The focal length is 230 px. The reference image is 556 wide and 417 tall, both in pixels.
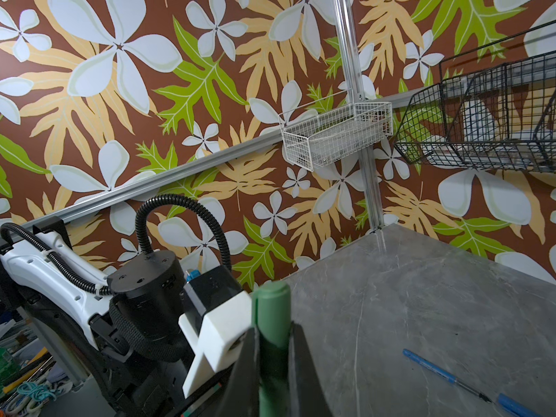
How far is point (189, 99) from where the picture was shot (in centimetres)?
59.1

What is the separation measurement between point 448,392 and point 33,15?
999mm

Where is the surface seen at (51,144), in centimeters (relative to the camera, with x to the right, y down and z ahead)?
(-51.4, -13.6, 50.5)

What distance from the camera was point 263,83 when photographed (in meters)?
0.652

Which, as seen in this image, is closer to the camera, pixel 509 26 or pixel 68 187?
pixel 509 26

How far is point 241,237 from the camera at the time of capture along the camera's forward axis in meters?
0.732

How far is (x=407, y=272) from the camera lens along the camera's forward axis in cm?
62.7

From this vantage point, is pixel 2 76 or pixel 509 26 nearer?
pixel 509 26

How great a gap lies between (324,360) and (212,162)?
0.506 meters

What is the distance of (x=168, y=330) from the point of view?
204mm

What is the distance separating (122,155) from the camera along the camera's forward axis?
56.2 cm

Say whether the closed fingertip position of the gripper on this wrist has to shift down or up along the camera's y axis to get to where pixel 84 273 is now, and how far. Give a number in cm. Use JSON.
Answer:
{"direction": "down", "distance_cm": 2.8}

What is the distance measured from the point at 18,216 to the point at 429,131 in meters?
0.994

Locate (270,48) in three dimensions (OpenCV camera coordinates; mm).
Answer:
(-23, -410, 640)

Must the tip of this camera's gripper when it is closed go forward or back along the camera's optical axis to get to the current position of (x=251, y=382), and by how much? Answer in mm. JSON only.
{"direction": "back", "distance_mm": 27}

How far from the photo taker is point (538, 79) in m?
0.380

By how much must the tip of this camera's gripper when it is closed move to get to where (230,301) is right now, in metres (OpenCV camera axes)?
(-0.025, 0.002, 0.044)

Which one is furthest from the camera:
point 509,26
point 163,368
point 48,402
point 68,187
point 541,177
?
point 48,402

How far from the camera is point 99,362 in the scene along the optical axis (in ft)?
1.139

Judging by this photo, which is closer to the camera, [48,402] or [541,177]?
[541,177]

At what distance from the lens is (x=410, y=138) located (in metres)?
0.641

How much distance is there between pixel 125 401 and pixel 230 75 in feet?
2.209

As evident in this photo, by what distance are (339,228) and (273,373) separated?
0.813 meters

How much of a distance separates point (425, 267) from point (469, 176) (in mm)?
230

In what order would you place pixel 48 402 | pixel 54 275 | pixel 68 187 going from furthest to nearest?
pixel 48 402 > pixel 68 187 > pixel 54 275

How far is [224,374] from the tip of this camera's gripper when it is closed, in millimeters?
112

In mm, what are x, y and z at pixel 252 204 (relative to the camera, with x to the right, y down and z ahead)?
(-81, -11, 721)
